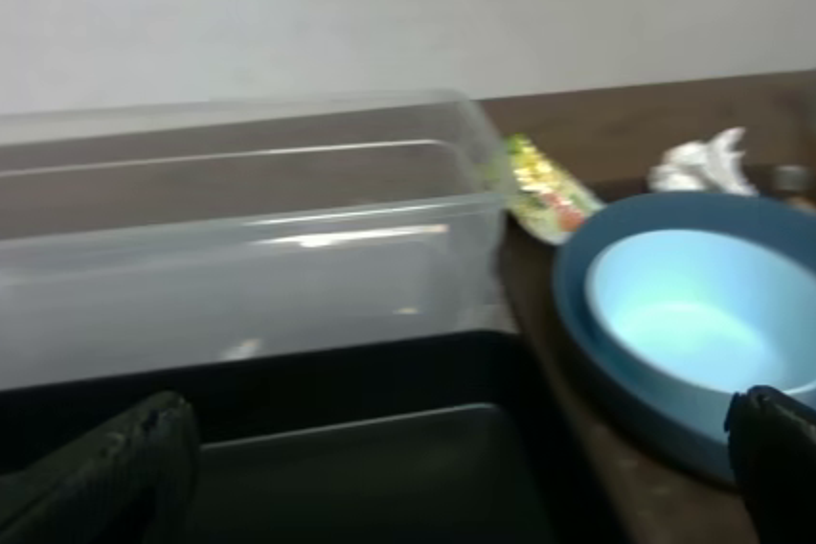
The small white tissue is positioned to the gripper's right.
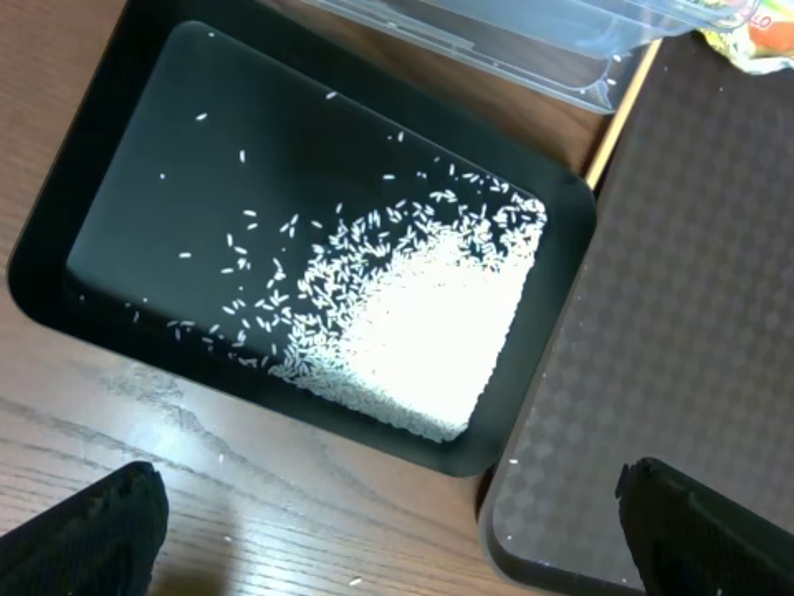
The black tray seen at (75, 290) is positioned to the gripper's left.
